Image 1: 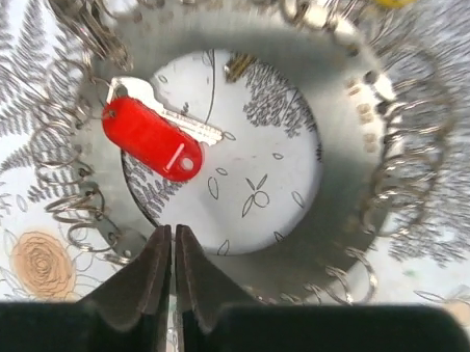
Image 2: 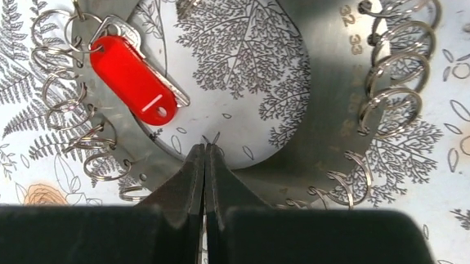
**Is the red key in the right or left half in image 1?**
Left

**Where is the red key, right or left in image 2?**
Left

